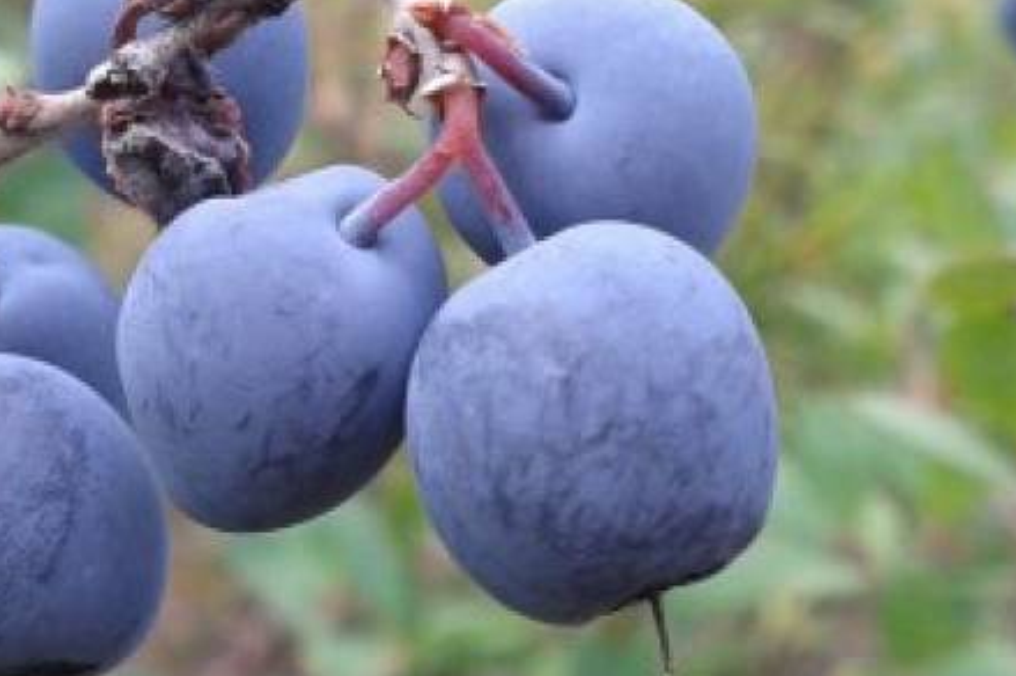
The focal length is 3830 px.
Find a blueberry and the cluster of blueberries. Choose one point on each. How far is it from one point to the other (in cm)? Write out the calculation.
Blueberry: pixel (593, 422), depth ≈ 9.9 cm
Cluster of blueberries: pixel (225, 353), depth ≈ 10.2 cm
Difference in the image plane ≈ 1.0 cm
Depth difference = 10.2 − 9.9 = 0.3 cm
Distance = √(difference in the image plane² + depth difference²) = √(1.0² + 0.3²) = 1.0 cm
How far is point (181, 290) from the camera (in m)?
0.10
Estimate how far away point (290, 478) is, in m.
0.10
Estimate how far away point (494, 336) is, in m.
0.10
